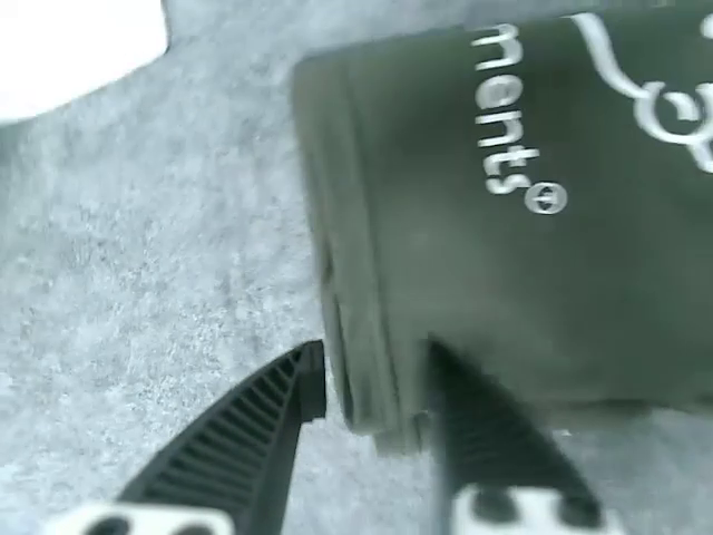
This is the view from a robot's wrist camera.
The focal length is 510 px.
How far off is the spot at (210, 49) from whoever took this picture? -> It's 6.5 inches away.
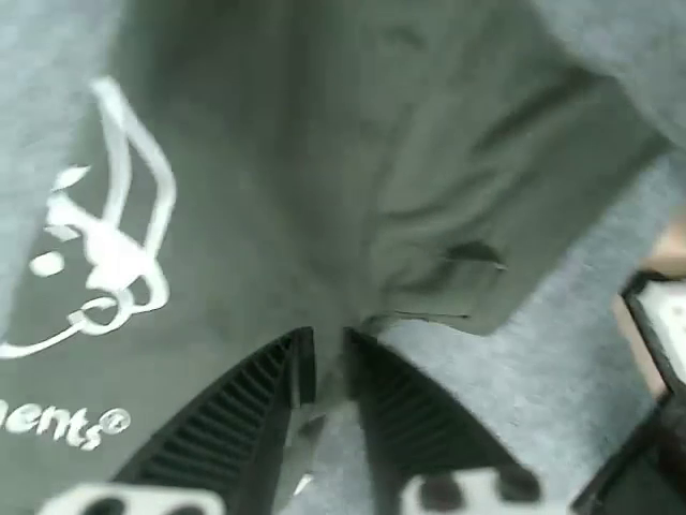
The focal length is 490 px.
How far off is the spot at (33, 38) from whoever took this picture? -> It's 6.8 inches away.
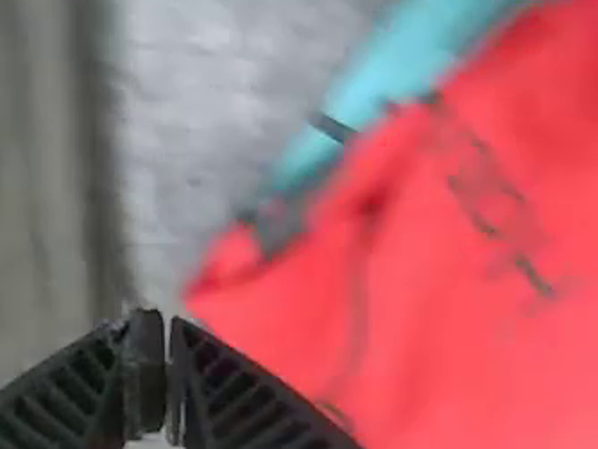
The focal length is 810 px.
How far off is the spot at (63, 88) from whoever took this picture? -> It's 7.4 inches away.
